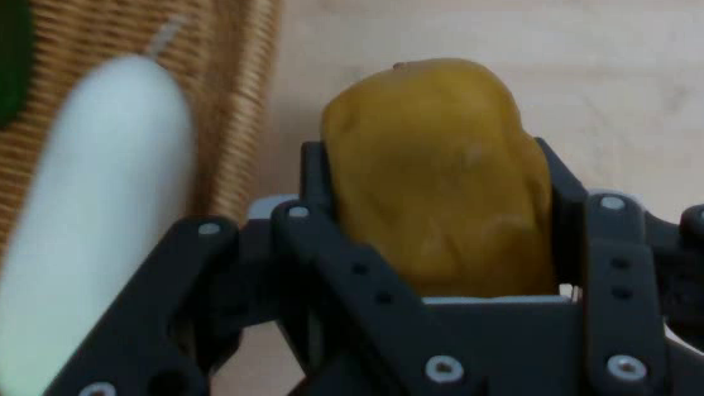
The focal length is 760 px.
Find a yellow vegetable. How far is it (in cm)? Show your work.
Location: (441, 177)
Opposite edges: (333, 186), (548, 173)
Apparent span = sqrt((548 - 333)^2 + (186 - 173)^2) = 215 px
True span: about 4.4 cm
Depth = focal length * true span / apparent span = 760 * 4.4 / 215 = 15.6 cm
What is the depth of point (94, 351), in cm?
10.5
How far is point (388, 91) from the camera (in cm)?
17.1
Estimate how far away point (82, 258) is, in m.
0.251
